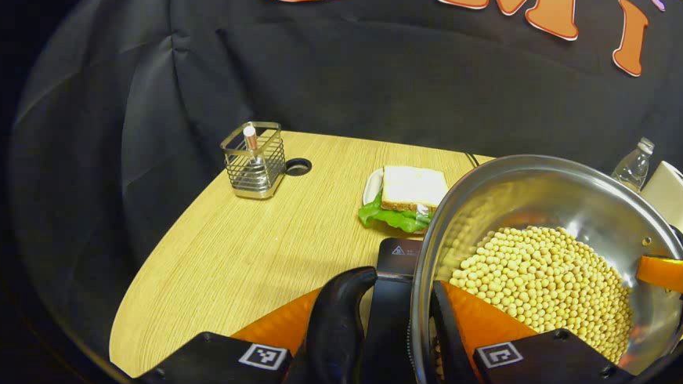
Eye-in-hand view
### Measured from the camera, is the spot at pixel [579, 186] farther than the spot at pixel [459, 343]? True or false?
true

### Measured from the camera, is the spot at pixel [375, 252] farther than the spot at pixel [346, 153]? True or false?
false

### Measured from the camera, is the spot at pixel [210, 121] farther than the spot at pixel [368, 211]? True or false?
true

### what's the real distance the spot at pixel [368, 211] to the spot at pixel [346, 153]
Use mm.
around 225 mm

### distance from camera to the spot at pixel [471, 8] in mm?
around 307 mm

